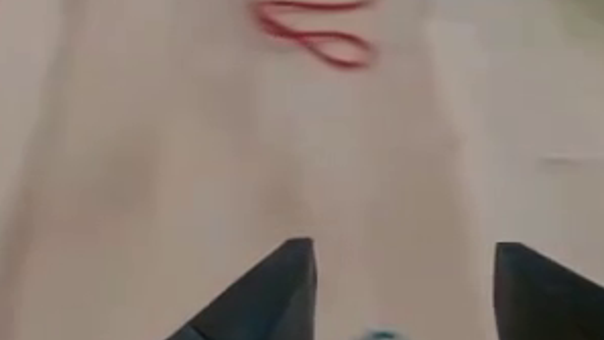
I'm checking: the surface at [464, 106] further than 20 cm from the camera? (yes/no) yes
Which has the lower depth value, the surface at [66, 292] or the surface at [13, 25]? the surface at [66, 292]
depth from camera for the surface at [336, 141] 31.7 cm
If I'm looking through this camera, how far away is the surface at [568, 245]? 30.2 cm
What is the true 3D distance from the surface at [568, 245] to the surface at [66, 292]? 21.8 cm
